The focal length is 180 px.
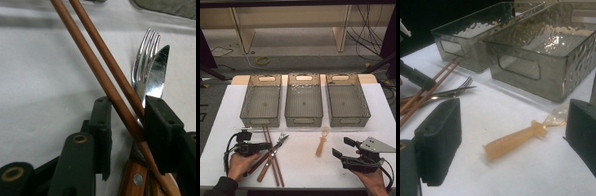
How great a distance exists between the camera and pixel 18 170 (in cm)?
5.6

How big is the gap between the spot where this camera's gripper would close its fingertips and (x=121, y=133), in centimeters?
1.8

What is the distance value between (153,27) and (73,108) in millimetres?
124

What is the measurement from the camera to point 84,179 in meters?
0.049

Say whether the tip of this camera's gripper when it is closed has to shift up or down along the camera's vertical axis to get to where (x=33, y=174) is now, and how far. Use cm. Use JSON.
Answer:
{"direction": "down", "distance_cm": 1.6}

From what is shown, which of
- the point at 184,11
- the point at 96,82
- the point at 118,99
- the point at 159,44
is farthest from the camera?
the point at 184,11

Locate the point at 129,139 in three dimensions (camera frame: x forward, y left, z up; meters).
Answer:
(0.121, -0.022, -0.028)

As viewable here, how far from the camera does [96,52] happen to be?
11.8 centimetres

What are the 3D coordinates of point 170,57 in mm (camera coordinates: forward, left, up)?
(174, -74, 41)

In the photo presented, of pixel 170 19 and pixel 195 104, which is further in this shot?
pixel 170 19

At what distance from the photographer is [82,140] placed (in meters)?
0.067

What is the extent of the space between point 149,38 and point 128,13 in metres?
0.038

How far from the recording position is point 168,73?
165mm

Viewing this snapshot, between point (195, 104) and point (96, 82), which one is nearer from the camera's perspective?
point (96, 82)

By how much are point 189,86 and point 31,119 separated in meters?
0.157

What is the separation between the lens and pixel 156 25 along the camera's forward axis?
0.587ft

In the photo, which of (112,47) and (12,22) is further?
(112,47)

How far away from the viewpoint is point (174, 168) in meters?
0.071

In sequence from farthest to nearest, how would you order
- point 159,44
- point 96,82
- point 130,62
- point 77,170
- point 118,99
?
point 159,44
point 130,62
point 96,82
point 118,99
point 77,170

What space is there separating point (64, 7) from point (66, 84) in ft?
0.143

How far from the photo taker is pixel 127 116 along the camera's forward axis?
0.092m

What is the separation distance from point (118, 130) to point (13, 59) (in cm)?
7.5

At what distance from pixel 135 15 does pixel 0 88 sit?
13.4 cm

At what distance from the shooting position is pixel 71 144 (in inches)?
2.51

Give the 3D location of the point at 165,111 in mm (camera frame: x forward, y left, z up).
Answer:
(78, -31, -6)

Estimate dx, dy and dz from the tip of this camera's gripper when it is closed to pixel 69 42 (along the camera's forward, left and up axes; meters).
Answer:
(0.007, 0.038, 0.044)

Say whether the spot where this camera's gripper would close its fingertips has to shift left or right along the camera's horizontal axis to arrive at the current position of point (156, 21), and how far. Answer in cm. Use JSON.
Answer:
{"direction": "right", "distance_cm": 4.2}
